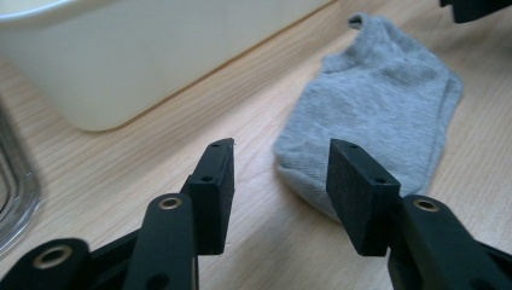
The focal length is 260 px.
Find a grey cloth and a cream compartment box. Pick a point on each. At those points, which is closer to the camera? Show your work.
Grey cloth: at (379, 99), depth ≈ 15.9 cm
Cream compartment box: at (108, 54), depth ≈ 13.1 cm
Comparison: 13.1 < 15.9
Closer: cream compartment box
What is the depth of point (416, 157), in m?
0.133
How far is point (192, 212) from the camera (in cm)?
6.5
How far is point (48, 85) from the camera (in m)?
0.128
